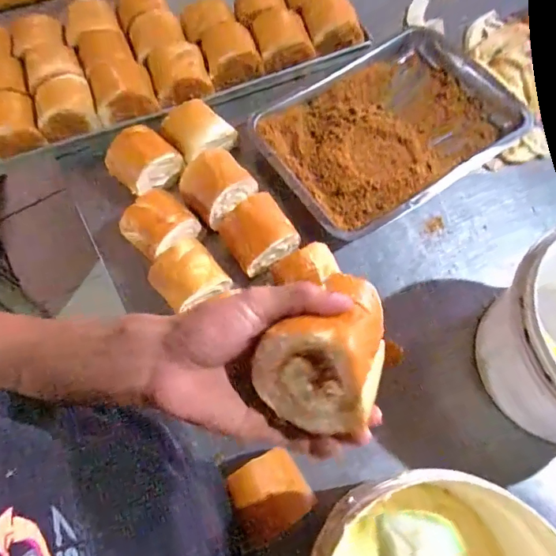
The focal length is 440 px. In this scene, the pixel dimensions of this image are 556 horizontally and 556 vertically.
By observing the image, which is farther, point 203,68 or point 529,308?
point 203,68

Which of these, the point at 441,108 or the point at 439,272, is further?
the point at 441,108

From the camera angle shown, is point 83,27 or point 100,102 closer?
point 100,102

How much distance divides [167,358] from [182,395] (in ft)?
0.077

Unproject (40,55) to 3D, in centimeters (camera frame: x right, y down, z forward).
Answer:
(-35.5, -33.2, 65.7)

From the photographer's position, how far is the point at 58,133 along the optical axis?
0.650m

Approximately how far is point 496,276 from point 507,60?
1.228ft

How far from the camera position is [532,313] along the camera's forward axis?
0.402 metres

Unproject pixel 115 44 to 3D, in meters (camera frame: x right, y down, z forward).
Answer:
(-0.263, -0.378, 0.713)

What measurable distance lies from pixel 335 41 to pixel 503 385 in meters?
0.564

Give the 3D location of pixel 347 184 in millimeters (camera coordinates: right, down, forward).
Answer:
(96, -130, 612)

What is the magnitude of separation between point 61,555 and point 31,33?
742 mm

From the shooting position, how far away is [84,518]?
249 mm

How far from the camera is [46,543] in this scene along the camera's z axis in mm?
211

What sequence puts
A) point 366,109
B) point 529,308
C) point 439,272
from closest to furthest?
point 529,308, point 439,272, point 366,109

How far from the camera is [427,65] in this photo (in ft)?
2.346

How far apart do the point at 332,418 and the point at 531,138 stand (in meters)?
0.589

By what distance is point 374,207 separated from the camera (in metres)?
0.595

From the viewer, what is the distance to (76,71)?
67.0cm

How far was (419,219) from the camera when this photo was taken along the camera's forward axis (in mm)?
619

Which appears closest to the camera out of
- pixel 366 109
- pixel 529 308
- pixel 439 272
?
pixel 529 308

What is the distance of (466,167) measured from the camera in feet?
1.960

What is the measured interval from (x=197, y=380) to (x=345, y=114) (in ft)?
1.685
